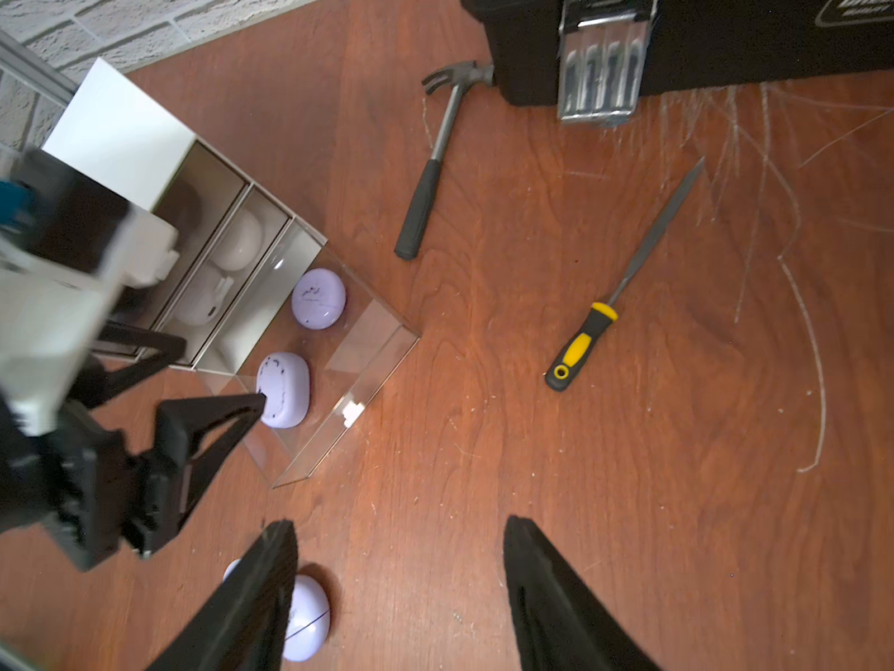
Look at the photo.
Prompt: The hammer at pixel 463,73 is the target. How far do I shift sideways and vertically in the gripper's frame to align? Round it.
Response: right 5 centimeters / up 13 centimeters

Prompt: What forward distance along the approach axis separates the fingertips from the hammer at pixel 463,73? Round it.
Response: around 31 centimeters

